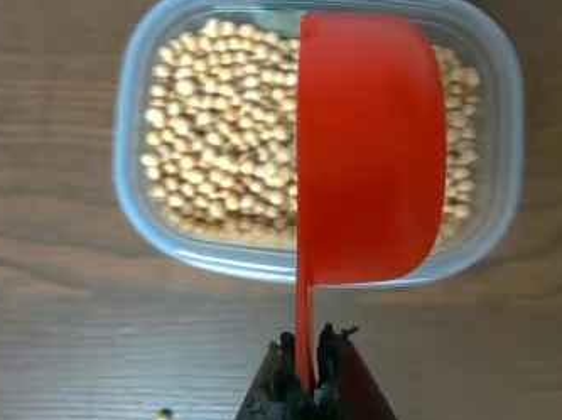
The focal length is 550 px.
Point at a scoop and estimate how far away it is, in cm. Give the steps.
Pixel: (370, 85)
Endpoints: (300, 201), (442, 202)
Span in pixels = √((442 - 300)² + (202 - 201)²) = 142 px
Actual span ≈ 2.8 cm
Depth = focal length · actual span / span in pixels = 550 · 2.8 / 142 = 10.8 cm
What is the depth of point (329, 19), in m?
0.113
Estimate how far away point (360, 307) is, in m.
0.280
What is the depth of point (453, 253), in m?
0.213
